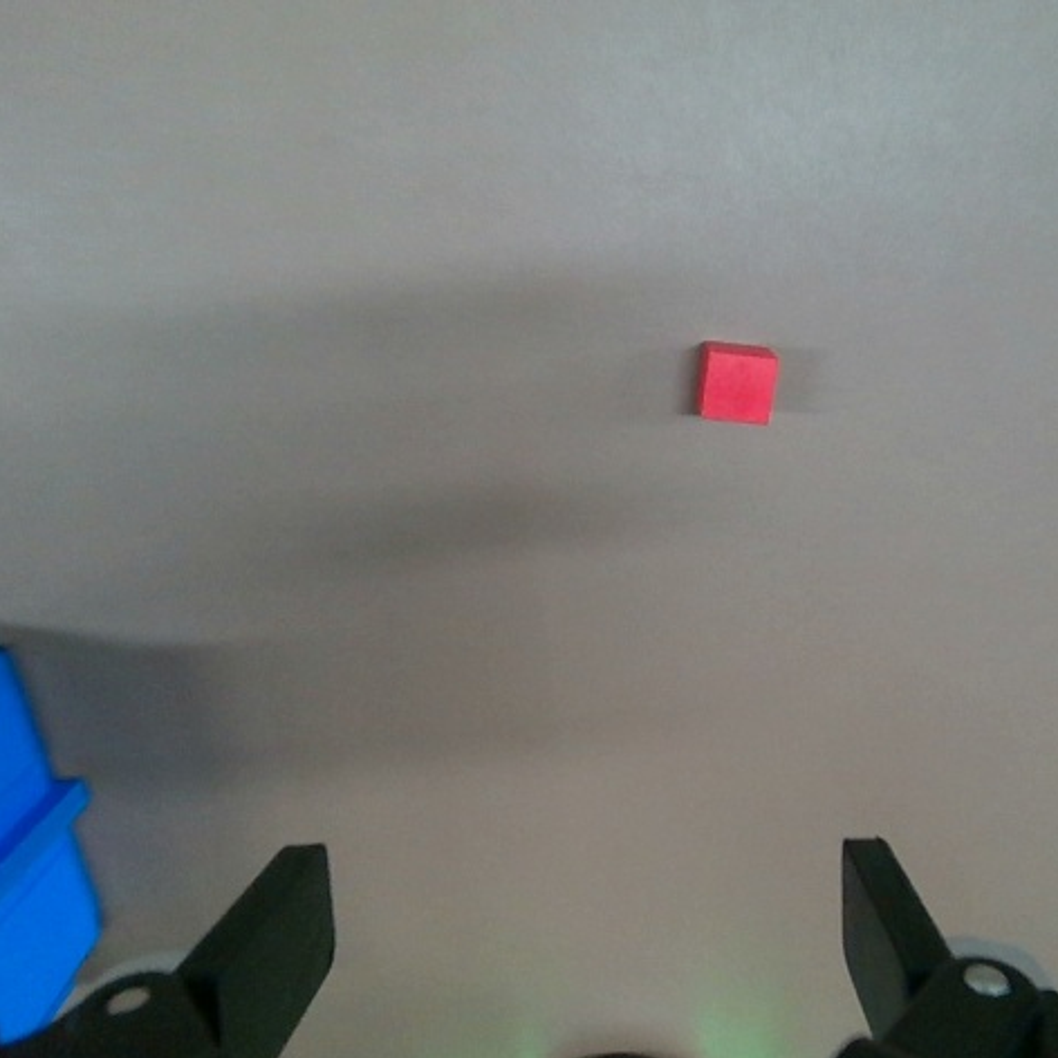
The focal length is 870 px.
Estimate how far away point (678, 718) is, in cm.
54.9
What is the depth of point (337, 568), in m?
0.510
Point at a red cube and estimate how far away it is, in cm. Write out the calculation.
Position in the image: (738, 370)
Endpoints: (699, 379), (773, 385)
Size in pixels = sqrt((773 - 699)^2 + (385 - 379)^2) = 74 px
Physical size ≈ 3.8 cm
Depth = focal length * physical size / size in pixels = 870 * 3.8 / 74 = 44.7 cm
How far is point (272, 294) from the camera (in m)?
0.452
